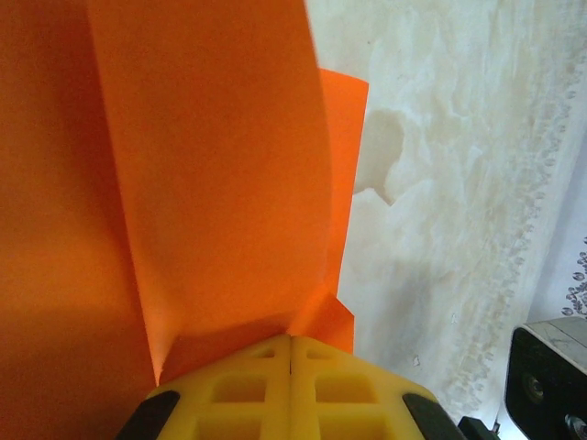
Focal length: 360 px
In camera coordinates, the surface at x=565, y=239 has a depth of 0.589 m.
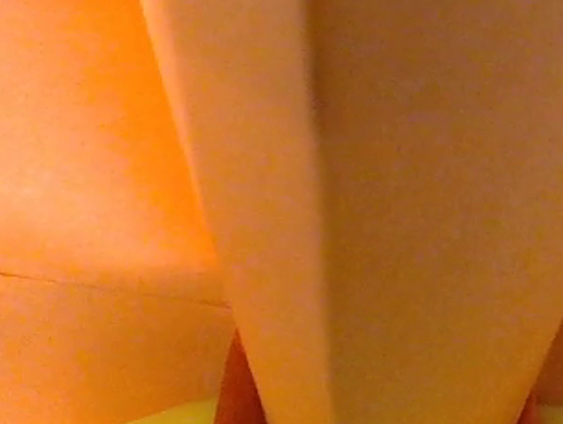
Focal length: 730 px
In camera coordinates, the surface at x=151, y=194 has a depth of 0.078 m.
